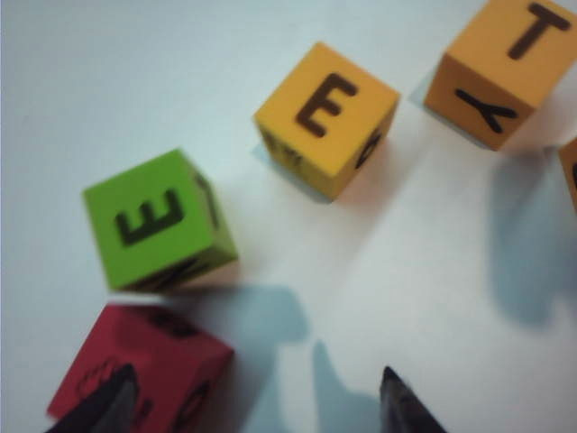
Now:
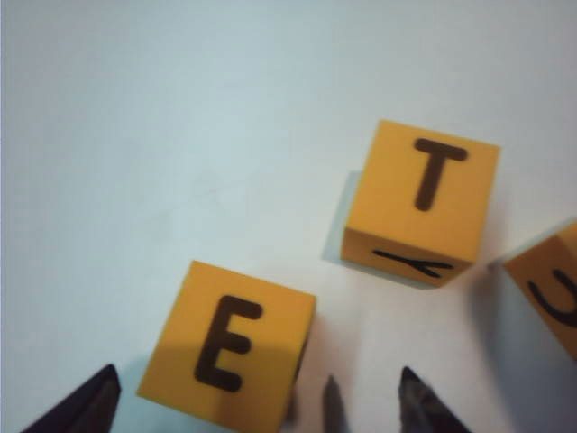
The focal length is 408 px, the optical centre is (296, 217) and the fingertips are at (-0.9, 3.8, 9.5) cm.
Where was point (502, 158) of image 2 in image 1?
out of view
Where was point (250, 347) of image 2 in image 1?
[340, 113]
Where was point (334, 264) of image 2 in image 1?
[416, 106]
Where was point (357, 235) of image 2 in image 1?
[452, 64]
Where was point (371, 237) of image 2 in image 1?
[463, 69]
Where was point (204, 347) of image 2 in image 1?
[306, 103]
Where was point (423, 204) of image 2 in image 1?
[515, 54]
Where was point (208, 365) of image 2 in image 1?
[306, 116]
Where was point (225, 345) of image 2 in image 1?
[322, 106]
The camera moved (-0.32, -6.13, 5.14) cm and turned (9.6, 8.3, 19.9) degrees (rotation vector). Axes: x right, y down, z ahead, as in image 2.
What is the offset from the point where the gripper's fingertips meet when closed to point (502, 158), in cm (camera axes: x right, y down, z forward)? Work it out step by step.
Match in image 1: out of view, so can't triangulate
Depth: about 21.8 cm
Right of the camera = (x - centre x) * depth / focal length = (502 - 296) * 21.8 / 408 = 11.0 cm
Down from the camera = (y - centre y) * depth / focal length = (158 - 217) * 21.8 / 408 = -3.2 cm
Offset = (right, down, depth) - fingertips = (11.0, -3.2, 21.8) - (-0.9, 3.8, 9.5) = (11.9, -7.0, 12.3) cm
If I closed now, would that point be between the fingertips? no
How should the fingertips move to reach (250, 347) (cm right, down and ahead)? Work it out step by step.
Match in image 1: (340, 113)
Lens distortion: small
With the camera's turn undone = (340, 113) rotated by (-9.6, -8.3, -19.9) degrees = (256, 184)
Parallax in y = 184 - 347 = -163 px
Pixels from centre = 184 - 217 = -33 px
Depth = (focal length * move down - pixels from centre * move ahead) / parallax = (408 * (-6.13) - (-33) * 5.14) / (-163) = (-2501.04 - (-169.62)) / (-163) = -2331.42 / (-163) = 14.3 cm
Right of the camera = (x - centre x) * depth / focal length = (250 - 296) * 14.3 / 408 = -1.6 cm
Down from the camera = (y - centre y) * depth / focal length = (347 - 217) * 14.3 / 408 = 4.6 cm
Offset = (right, down, depth) - fingertips = (-1.6, 4.6, 14.3) - (-0.9, 3.8, 9.5) = (-0.7, 0.8, 4.8) cm
If I closed now, would that point be between the fingertips? no
